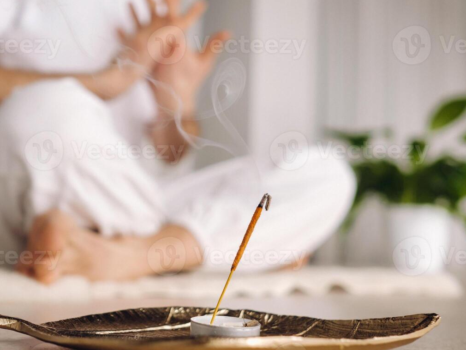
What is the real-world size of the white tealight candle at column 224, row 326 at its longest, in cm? The actual length of the white tealight candle at column 224, row 326 is close to 4.0 cm.
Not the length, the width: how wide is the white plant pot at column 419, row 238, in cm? The span of the white plant pot at column 419, row 238 from edge to edge is 13.8 cm.
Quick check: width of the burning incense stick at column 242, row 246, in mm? From the image, the width of the burning incense stick at column 242, row 246 is estimated at 3 mm.
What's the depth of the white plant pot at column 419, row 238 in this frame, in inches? Measured from the camera, the white plant pot at column 419, row 238 is 60.3 in away.
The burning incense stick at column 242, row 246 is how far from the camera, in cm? In camera coordinates, the burning incense stick at column 242, row 246 has a depth of 47.2 cm.
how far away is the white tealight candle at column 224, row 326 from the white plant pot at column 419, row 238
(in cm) The estimated distance from the white tealight candle at column 224, row 326 to the white plant pot at column 419, row 238 is 117.3 cm.
